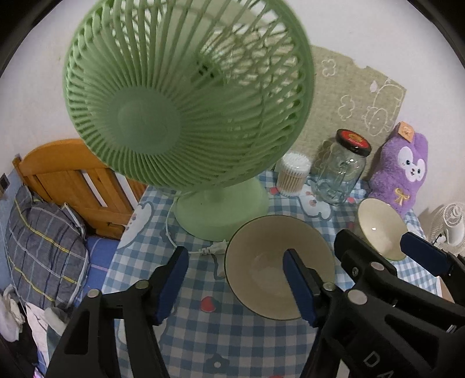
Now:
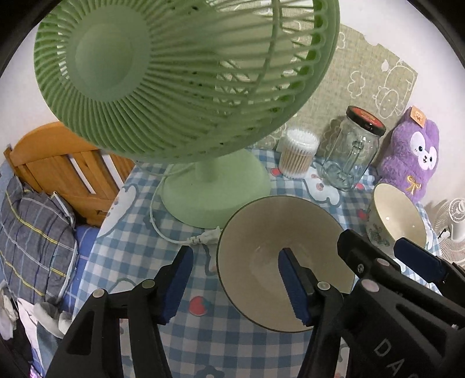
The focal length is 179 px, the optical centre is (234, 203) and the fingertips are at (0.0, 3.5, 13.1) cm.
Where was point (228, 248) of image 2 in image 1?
[233, 257]
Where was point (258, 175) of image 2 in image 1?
[258, 195]
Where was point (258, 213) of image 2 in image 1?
[258, 229]
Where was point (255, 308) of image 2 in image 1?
[256, 304]
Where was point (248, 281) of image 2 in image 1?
[249, 282]
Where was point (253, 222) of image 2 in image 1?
[253, 236]
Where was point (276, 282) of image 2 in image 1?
[272, 284]
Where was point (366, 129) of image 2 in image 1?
[352, 152]
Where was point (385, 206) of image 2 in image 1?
[372, 218]
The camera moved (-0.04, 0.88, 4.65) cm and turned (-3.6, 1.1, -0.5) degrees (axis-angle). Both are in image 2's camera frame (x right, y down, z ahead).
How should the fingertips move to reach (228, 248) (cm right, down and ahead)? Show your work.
Match in image 1: (233, 257)
Lens distortion: small
With the camera's turn undone = (233, 257) rotated by (3.6, -1.1, 0.5) degrees = (229, 245)
Disparity in y = 245 - 248 = -3 px, too small to triangulate
Depth ~ 14.8 cm
Right of the camera = (x - centre x) * depth / focal length = (228 - 234) * 14.8 / 179 = -0.5 cm
Down from the camera = (y - centre y) * depth / focal length = (248 - 203) * 14.8 / 179 = 3.7 cm
Offset = (right, down, depth) - fingertips = (-0.5, 3.7, 14.8) - (0.0, 3.5, 13.1) = (-0.5, 0.2, 1.7) cm
Would closing now pinch that exact spot? no
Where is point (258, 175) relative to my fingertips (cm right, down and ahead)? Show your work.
Match in image 1: (258, 195)
Lens distortion: small
With the camera's turn undone = (258, 195) rotated by (3.6, -1.1, 0.5) degrees = (255, 184)
Disparity in y = 184 - 175 = 9 px, too small to triangulate
Depth ~ 26.8 cm
Right of the camera = (x - centre x) * depth / focal length = (258 - 234) * 26.8 / 179 = 3.6 cm
Down from the camera = (y - centre y) * depth / focal length = (175 - 203) * 26.8 / 179 = -4.2 cm
Offset = (right, down, depth) - fingertips = (3.6, -4.2, 26.8) - (0.0, 3.5, 13.1) = (3.6, -7.7, 13.7) cm
Would closing now pinch that exact spot? no
